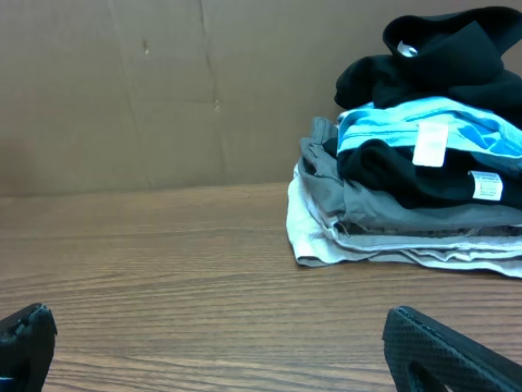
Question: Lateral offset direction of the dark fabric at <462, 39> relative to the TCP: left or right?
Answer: Right

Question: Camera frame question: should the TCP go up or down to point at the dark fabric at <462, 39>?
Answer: Up

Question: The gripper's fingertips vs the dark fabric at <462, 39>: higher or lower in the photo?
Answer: Lower

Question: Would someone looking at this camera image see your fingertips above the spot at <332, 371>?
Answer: Yes

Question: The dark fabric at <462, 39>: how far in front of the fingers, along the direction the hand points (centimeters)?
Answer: 35 centimetres

